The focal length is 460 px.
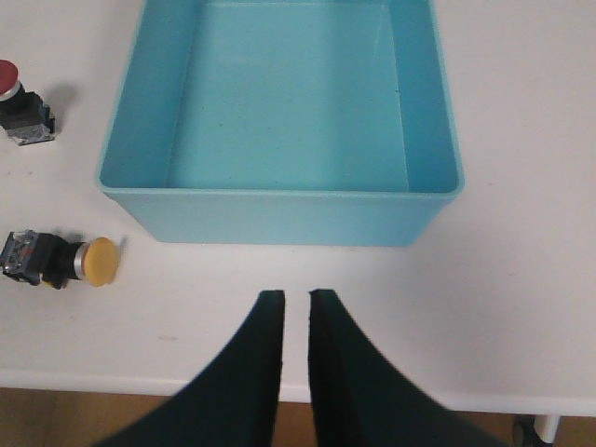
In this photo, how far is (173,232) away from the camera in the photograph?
37.3 centimetres

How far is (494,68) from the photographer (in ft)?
1.566

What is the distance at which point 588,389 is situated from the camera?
34.2cm

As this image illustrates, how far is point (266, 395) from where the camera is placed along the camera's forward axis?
7.7cm

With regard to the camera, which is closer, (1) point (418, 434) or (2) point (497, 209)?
(1) point (418, 434)

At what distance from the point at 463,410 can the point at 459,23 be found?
1.285 feet

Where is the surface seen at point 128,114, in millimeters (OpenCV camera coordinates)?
(-127, -75, 350)

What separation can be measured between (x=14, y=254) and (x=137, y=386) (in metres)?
0.141

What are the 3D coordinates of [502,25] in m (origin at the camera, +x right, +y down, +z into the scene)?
(0.225, -0.203, 0.502)

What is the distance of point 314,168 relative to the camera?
1.396 ft

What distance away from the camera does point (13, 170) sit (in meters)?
0.429

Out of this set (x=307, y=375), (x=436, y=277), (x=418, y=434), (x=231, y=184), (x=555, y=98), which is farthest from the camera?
(x=555, y=98)

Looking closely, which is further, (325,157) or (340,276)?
(325,157)

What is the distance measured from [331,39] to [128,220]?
0.285 metres

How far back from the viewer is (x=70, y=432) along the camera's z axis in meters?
1.005

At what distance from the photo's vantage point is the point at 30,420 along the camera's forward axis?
1.022m

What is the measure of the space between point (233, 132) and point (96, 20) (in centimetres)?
22.0

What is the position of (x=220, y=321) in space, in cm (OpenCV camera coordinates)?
(-6.0, 8.7, 36.7)

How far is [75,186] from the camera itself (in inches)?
16.58

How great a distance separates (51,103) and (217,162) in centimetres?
18.4

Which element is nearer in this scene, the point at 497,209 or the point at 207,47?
the point at 497,209

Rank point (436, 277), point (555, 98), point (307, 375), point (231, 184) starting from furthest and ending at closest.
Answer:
point (555, 98) → point (231, 184) → point (436, 277) → point (307, 375)

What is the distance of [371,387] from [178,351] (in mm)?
313
